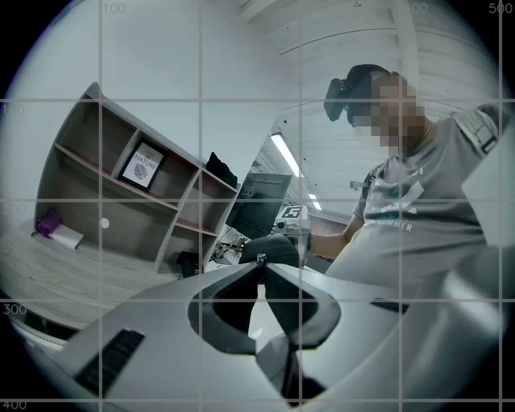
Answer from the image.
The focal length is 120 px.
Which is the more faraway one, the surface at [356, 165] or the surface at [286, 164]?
The surface at [286, 164].
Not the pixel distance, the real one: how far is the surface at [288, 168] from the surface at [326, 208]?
2.48 metres.
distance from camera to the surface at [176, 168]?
0.55 metres.
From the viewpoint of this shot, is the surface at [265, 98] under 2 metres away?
Yes.
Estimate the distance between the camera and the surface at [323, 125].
1.59 metres.
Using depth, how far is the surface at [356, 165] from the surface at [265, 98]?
2.18 metres.
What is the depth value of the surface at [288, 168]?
2.99 metres.
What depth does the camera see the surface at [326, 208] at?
4.31 metres.
